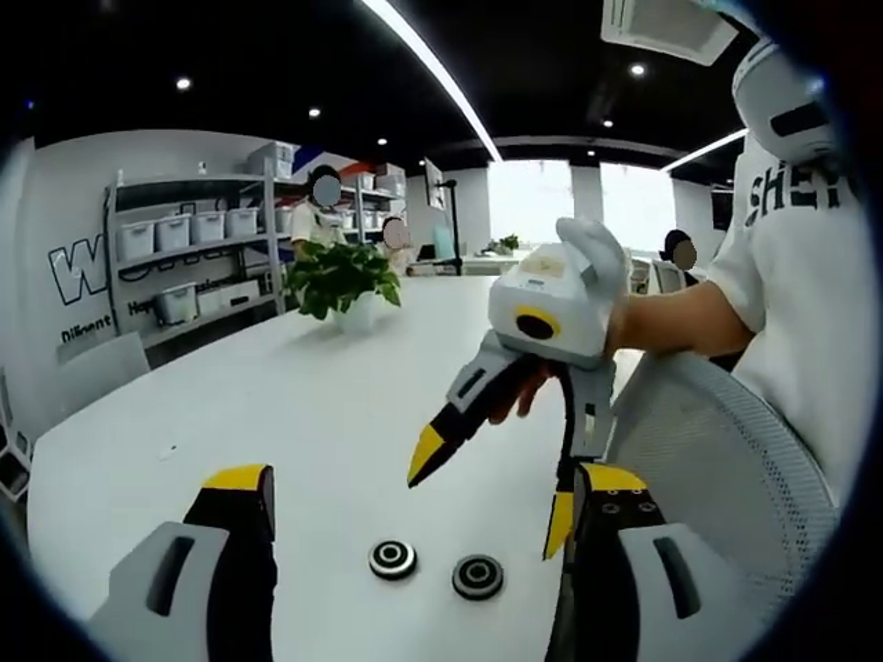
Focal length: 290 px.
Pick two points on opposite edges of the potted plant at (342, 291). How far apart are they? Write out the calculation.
Actual size ≈ 25.3 cm
Opposite edges: (341, 327), (344, 244)
Size in the image = √((344 - 341)² + (327 - 244)²) = 83 px
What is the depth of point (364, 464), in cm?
34.3
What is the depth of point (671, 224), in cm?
397.1
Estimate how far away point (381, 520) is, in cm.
25.7
